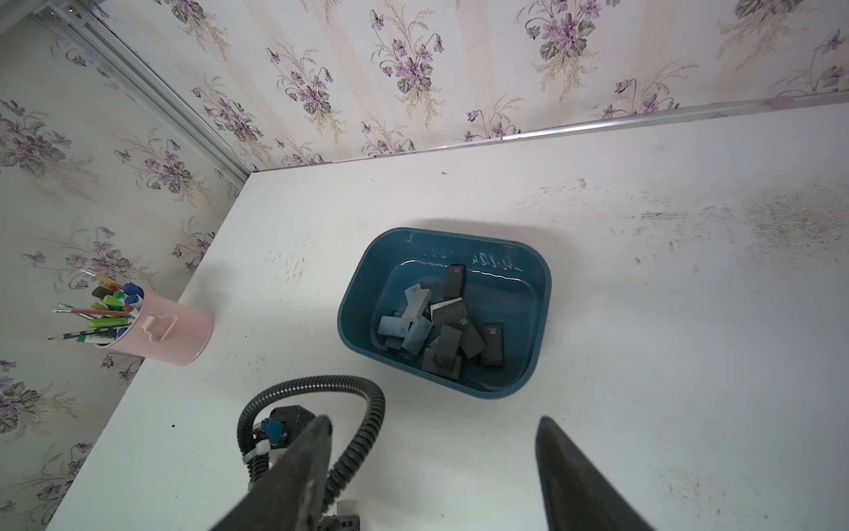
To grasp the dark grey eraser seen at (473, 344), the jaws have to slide right.
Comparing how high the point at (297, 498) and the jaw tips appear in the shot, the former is lower.
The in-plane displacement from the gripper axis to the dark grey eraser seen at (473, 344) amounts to 5.2 cm right and 14.5 cm down.
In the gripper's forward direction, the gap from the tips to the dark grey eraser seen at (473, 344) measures 21.0 cm.
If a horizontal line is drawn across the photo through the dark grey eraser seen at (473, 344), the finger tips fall below it.
